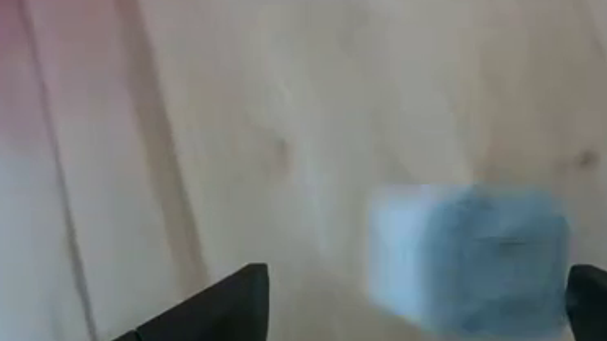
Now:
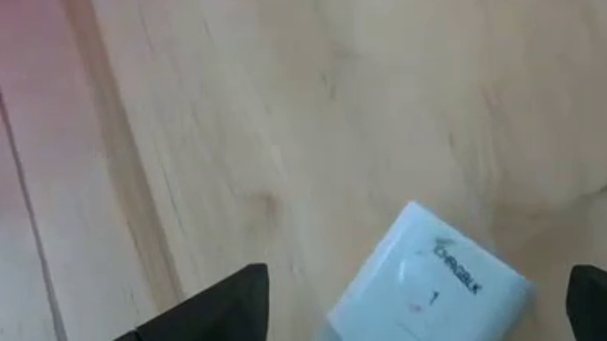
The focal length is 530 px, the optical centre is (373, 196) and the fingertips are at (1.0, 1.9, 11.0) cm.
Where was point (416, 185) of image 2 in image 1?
[416, 142]
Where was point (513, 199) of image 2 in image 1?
[498, 162]
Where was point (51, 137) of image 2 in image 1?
[78, 70]
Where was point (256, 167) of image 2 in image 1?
[272, 114]
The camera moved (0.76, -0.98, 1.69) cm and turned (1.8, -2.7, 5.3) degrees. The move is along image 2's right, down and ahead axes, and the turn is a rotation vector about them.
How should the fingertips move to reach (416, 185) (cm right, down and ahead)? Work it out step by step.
Match in image 1: (416, 142)
Lens distortion: small
With the camera's turn undone = (416, 142) rotated by (-1.8, 2.7, -5.3) degrees = (437, 154)
Shift in y = 154 - 185 = -31 px
Pixels from centre = 154 - 196 = -42 px
Depth = (focal length · move down - pixels from centre · move ahead) / shift = (530 · (-0.98) - (-42) · 1.69) / (-31) = (-519.4 - (-70.98)) / (-31) = -448.42 / (-31) = 14.5 cm
Right of the camera = (x - centre x) · depth / focal length = (416 - 373) · 14.5 / 530 = 1.2 cm
Down from the camera = (y - centre y) · depth / focal length = (185 - 196) · 14.5 / 530 = -0.3 cm
Offset = (right, down, depth) - fingertips = (1.2, -0.3, 14.5) - (1.0, 1.9, 11.0) = (0.2, -2.2, 3.5) cm
Between the fingers? no
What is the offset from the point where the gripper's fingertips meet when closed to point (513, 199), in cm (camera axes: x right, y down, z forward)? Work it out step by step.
Match in image 1: (498, 162)
Lens distortion: small
With the camera's turn undone = (498, 162) rotated by (-1.8, 2.7, -5.3) degrees = (521, 166)
Shift in y = 166 - 199 = -33 px
Pixels from centre = 166 - 196 = -30 px
Depth = (focal length · move down - pixels from centre · move ahead) / shift = (530 · (-0.98) - (-30) · 1.69) / (-33) = (-519.4 - (-50.7)) / (-33) = -468.7 / (-33) = 14.2 cm
Right of the camera = (x - centre x) · depth / focal length = (513 - 373) · 14.2 / 530 = 3.8 cm
Down from the camera = (y - centre y) · depth / focal length = (199 - 196) · 14.2 / 530 = 0.1 cm
Offset = (right, down, depth) - fingertips = (3.8, 0.1, 14.2) - (1.0, 1.9, 11.0) = (2.8, -1.8, 3.2) cm
Between the fingers? no
